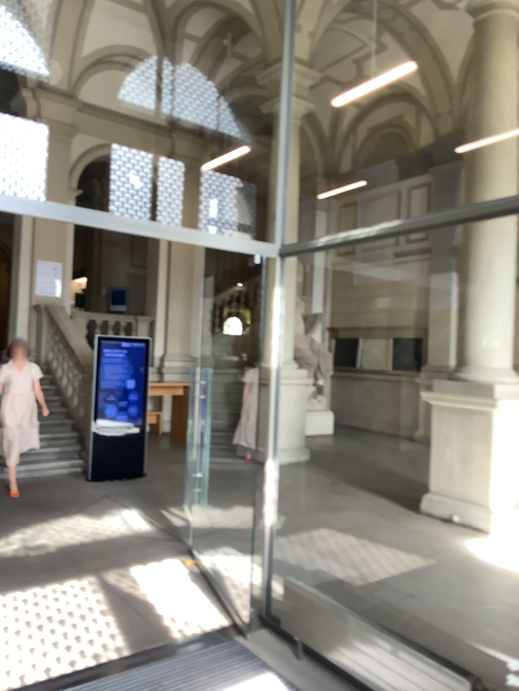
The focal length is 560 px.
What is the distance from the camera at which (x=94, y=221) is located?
2893mm

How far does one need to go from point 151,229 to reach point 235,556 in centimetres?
275

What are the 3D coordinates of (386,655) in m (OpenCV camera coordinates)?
(0.57, 1.42, 2.52)

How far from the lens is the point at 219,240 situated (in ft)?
11.2

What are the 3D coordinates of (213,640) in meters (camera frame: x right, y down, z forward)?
(-0.26, 1.73, 3.23)

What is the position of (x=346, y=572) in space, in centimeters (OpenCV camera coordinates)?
(67, 178, 429)

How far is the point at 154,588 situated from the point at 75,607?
535 mm

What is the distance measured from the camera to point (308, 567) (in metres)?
4.39

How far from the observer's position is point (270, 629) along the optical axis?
11.1ft

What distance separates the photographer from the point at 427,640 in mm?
3338

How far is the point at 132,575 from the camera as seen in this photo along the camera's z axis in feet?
13.2

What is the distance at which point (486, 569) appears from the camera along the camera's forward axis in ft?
14.5

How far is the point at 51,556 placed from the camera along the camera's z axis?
4.30m

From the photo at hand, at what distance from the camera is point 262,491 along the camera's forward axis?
11.7 ft
